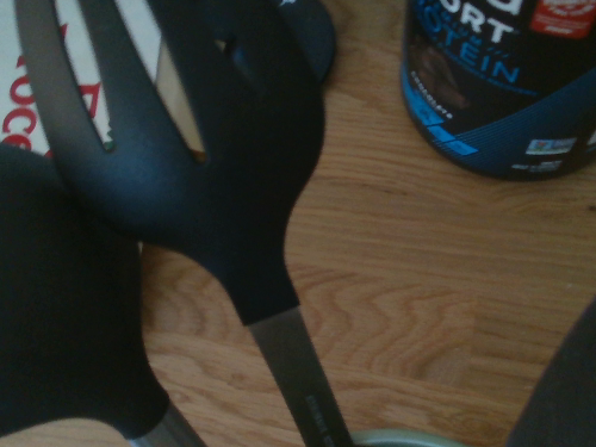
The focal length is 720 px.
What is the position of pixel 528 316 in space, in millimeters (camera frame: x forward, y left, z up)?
(367, -116, -47)

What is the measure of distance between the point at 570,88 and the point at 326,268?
5.93 inches

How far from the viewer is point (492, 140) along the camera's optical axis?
348 millimetres

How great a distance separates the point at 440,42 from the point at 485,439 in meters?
0.187

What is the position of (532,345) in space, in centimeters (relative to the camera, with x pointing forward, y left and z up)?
(36.2, -11.6, -6.0)

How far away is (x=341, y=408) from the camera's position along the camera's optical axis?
1.167 feet

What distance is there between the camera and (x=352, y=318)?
14.60 inches

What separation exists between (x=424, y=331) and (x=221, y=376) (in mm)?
105

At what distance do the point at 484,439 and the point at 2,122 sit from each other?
0.961ft

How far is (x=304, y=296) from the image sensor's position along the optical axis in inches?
14.86

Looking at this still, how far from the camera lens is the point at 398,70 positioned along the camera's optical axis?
0.418m

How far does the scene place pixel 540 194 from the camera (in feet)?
1.273

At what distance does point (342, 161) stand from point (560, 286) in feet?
0.430

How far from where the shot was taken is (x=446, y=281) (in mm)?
375

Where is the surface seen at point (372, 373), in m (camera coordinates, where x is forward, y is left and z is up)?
(0.362, -0.037, -0.075)

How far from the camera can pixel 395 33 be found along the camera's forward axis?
42.6 cm

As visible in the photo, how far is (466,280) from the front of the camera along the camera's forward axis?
374 millimetres

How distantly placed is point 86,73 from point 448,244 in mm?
224
